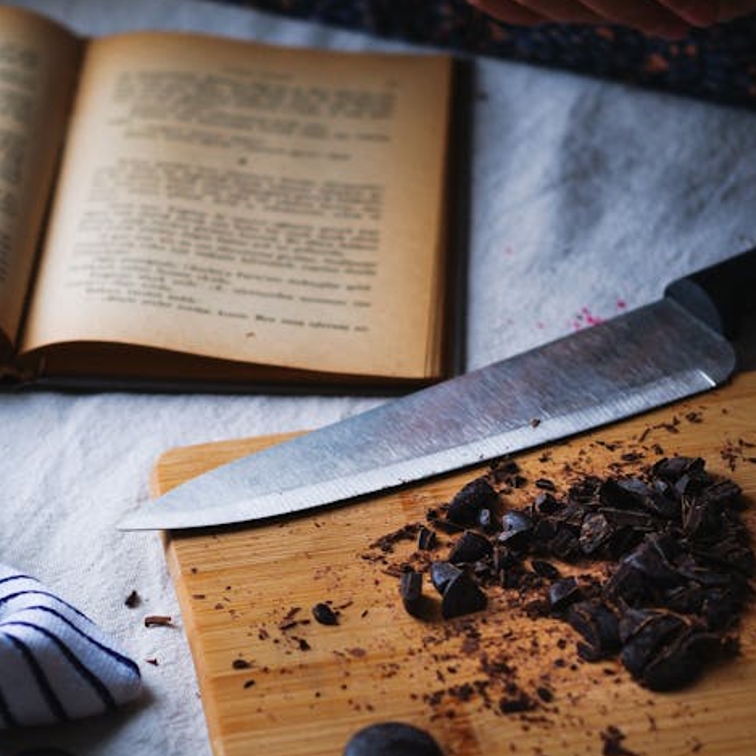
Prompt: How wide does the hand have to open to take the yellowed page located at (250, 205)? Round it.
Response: 12 cm.

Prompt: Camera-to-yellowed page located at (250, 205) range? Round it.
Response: 81 cm.

